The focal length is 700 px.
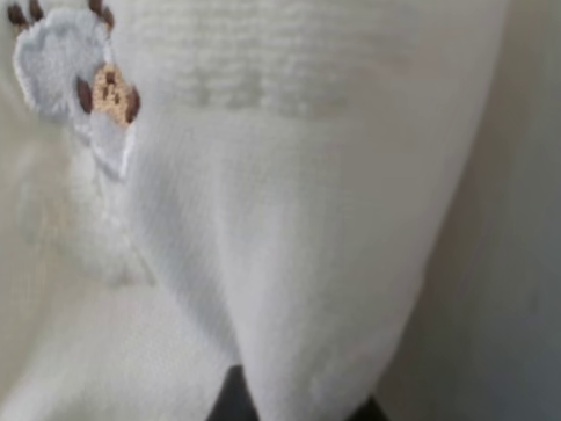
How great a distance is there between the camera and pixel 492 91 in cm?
9.9

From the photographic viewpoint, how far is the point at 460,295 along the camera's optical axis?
107mm

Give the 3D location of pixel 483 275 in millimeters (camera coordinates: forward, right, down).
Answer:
(104, 30, 9)

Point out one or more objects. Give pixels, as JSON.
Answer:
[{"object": "cream towel", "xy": [247, 161]}]

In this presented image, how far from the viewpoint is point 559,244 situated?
0.309 ft

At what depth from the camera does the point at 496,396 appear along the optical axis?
105mm

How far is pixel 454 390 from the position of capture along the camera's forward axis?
11.0 cm

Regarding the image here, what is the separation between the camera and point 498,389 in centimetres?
10.4

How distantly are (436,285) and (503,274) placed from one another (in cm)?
1.2

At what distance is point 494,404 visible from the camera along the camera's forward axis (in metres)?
0.105

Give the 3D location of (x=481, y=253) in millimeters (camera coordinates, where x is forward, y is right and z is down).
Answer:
(104, 29, 6)

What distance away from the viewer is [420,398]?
116 mm

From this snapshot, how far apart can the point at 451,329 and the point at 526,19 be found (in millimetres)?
47

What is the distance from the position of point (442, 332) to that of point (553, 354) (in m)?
0.018
